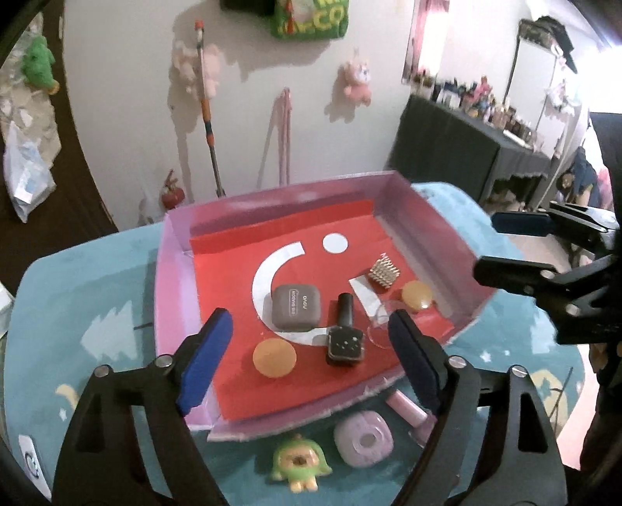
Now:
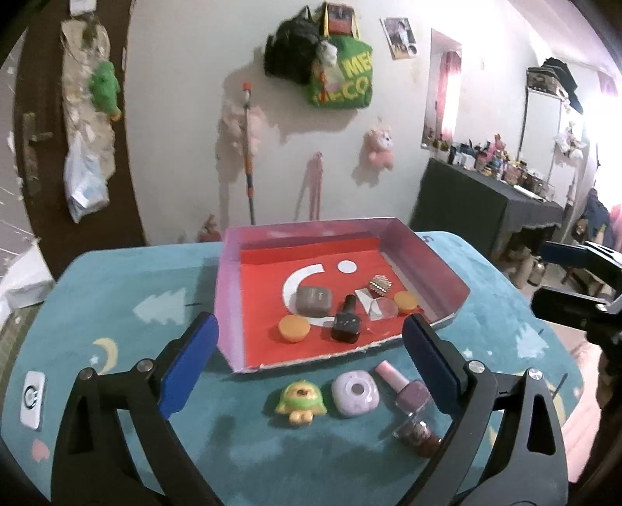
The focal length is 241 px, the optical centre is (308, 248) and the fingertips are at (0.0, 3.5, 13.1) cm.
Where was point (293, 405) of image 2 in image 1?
[291, 475]
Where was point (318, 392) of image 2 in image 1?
[319, 453]
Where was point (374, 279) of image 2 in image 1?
[376, 266]
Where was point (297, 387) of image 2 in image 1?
[292, 452]
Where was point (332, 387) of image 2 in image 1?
[335, 437]
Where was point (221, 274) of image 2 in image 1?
[159, 285]
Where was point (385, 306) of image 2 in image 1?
[392, 306]
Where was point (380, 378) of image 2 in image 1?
[392, 412]
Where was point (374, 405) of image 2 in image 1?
[389, 451]
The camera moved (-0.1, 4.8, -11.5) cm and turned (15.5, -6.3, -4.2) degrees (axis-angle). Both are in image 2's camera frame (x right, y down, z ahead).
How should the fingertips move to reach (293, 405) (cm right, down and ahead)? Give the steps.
Match in image 1: (291, 475)
Lens distortion: too large to triangulate
Depth by eye: about 18.4 cm
Right of the camera: about -1.4 cm
Down from the camera: about 14.2 cm
From the fingertips = (right, down, depth) - fingertips = (-1.4, 14.2, 18.4) - (0.0, 3.5, 13.1) = (-1.4, 10.7, 5.3) cm
Is that point where the fingertips would close? no
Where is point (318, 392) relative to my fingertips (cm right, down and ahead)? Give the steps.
Match in image 1: (319, 453)
Lens distortion: too large to triangulate
Depth by eye: about 20.2 cm
Right of the camera: about 0.9 cm
Down from the camera: about 13.9 cm
From the fingertips = (right, down, depth) - fingertips = (0.9, 13.9, 20.2) - (0.0, 3.5, 13.1) = (0.9, 10.4, 7.1) cm
Is that point where the fingertips would close? no
